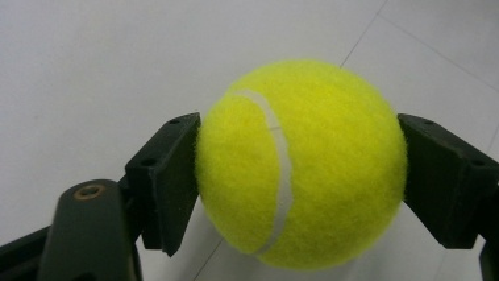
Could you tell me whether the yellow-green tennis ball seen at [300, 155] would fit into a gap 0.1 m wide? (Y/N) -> Y
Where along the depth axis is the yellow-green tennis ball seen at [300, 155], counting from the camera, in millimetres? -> 77 mm
